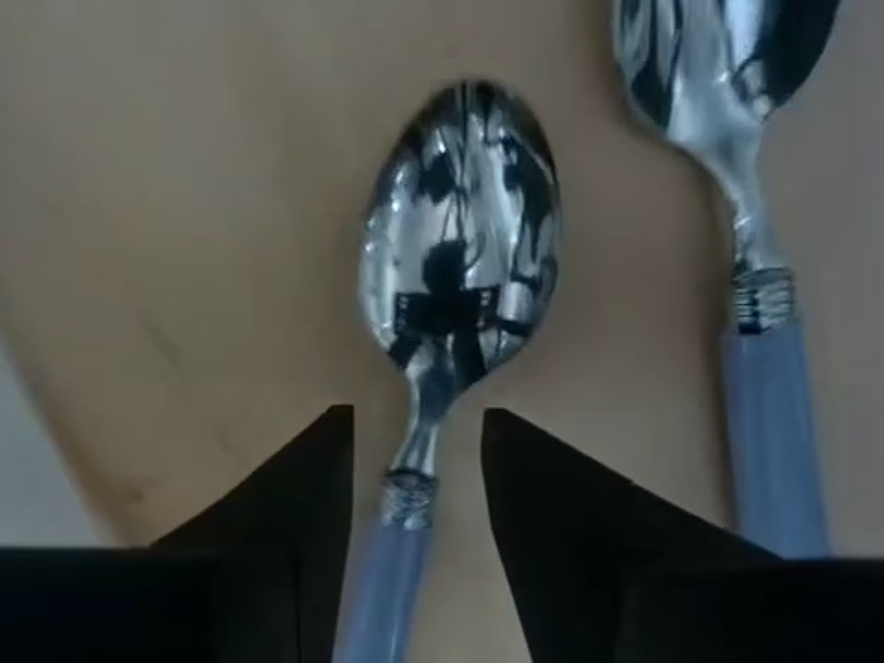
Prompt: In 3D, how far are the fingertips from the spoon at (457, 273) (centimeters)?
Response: It's 3.2 cm.

